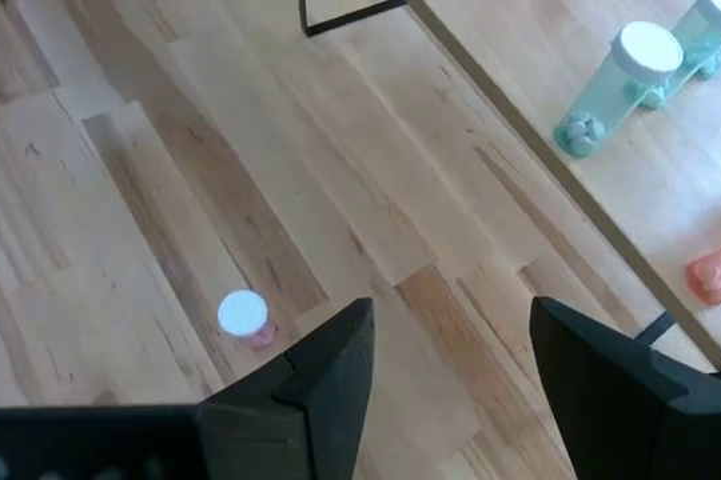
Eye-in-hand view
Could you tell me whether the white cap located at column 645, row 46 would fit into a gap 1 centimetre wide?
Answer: no
